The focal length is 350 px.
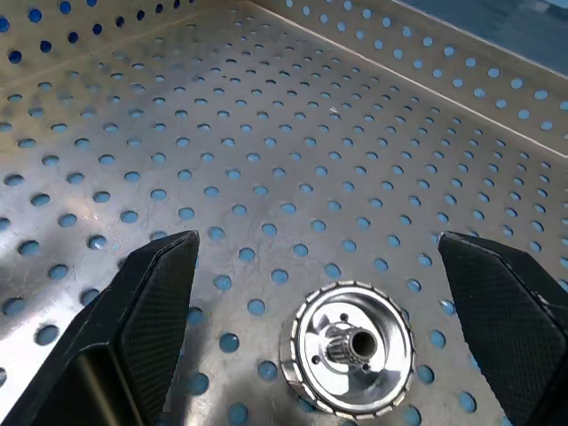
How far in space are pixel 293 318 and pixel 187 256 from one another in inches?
1.79

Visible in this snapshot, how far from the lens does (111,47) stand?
196 millimetres

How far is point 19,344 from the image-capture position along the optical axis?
0.10 meters

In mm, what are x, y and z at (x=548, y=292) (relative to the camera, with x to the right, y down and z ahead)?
(52, 15, 67)

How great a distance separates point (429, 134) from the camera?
0.21 meters

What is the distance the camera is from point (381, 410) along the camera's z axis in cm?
10.5

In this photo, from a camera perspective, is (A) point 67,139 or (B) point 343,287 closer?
(B) point 343,287

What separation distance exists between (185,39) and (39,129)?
0.11 meters

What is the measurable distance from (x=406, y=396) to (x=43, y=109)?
0.634ft

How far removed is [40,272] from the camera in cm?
11.9

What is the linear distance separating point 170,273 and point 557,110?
0.845 feet

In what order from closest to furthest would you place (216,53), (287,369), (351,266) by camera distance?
(287,369), (351,266), (216,53)

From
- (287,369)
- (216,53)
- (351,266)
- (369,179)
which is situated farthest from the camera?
(216,53)

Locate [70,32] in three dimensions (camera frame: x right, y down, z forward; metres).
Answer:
(-0.106, -0.093, 0.177)

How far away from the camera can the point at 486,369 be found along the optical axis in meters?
0.07

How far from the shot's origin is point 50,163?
0.478ft

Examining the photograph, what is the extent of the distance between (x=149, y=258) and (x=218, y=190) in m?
0.08

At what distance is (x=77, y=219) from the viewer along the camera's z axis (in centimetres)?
13.3

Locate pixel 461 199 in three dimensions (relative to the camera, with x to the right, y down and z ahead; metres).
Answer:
(0.094, -0.008, 0.181)

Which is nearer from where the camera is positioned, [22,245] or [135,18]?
[22,245]

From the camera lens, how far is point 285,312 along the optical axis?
0.13 m

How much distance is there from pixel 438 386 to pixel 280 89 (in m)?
0.17

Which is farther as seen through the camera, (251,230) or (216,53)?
(216,53)
